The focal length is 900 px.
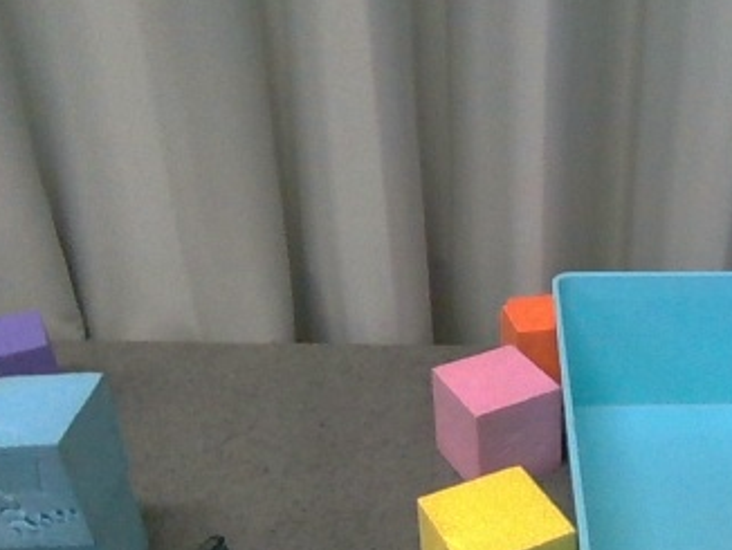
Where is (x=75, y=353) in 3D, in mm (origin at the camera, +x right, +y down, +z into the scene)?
(-226, 64, 745)

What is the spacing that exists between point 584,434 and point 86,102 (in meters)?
0.427

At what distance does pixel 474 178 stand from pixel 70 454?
39.0 cm

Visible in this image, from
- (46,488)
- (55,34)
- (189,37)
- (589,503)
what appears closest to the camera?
(46,488)

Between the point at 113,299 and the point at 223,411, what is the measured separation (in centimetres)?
16.9

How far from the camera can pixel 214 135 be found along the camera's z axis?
0.666 meters

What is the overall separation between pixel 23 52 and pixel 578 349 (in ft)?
1.452

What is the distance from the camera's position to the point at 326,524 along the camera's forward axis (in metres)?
0.528

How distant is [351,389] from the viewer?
664 millimetres

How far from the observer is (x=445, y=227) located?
0.730 m

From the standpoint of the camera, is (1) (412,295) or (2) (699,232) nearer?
(2) (699,232)

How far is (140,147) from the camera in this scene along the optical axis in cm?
67.9

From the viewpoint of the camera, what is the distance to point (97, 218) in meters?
0.735

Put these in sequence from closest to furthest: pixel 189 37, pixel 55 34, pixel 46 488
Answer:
pixel 46 488 → pixel 189 37 → pixel 55 34

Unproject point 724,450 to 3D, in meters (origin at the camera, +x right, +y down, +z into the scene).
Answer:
(0.232, 0.113, 0.549)

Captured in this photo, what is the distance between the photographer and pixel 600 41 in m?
0.651

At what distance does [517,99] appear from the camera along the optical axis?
2.144 feet

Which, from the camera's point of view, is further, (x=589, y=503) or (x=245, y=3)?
(x=245, y=3)

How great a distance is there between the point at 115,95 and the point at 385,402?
28.5 centimetres

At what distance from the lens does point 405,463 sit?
0.574m

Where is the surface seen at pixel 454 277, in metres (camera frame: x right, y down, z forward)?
(0.075, 0.002, 0.748)

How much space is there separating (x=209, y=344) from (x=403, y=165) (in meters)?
0.215

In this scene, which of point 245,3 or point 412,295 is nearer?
point 245,3
